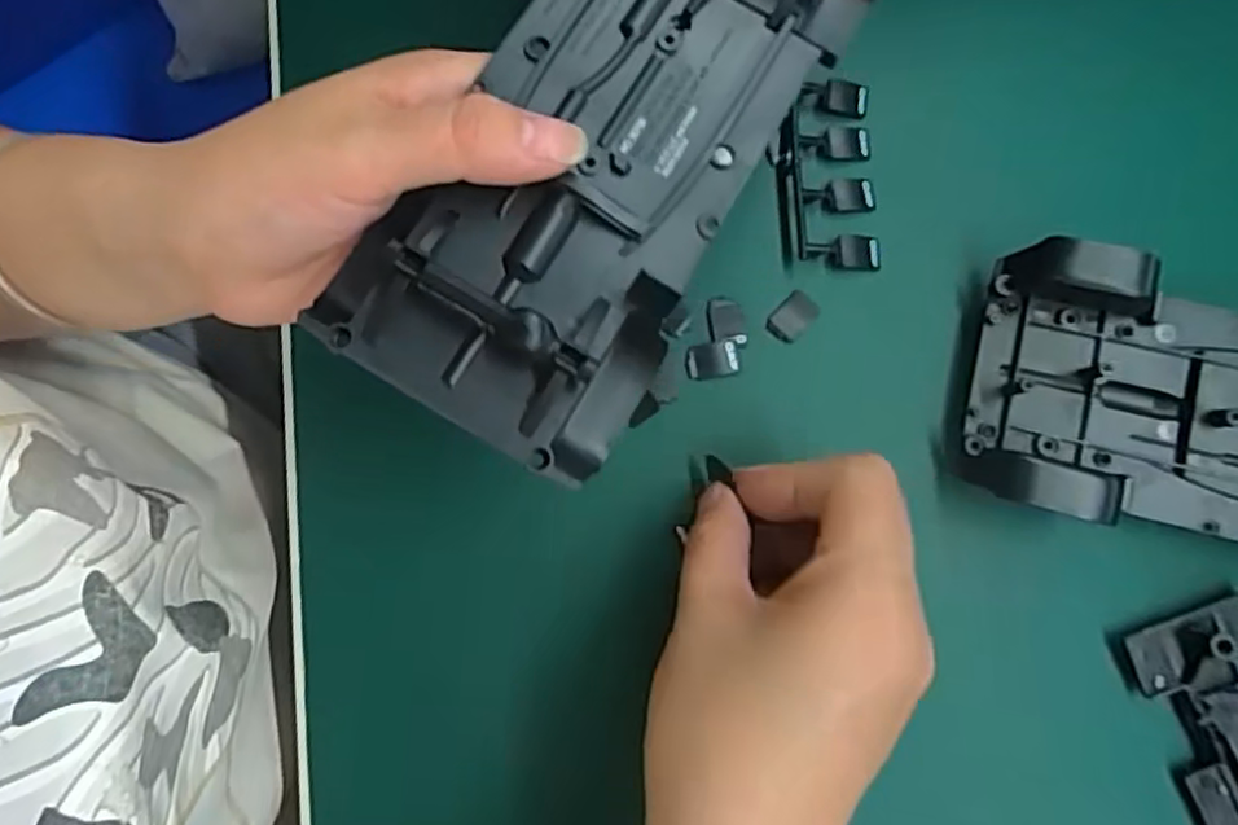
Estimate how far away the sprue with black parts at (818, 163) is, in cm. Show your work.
Opposite edges: (829, 75), (843, 274)
Physical size ≈ 6.6 cm
Size in the image = √((843 - 829)² + (274 - 75)²) = 199 px
Focal length ≈ 870 px
Depth = focal length · physical size / size in the image = 870 · 6.6 / 199 = 28.9 cm
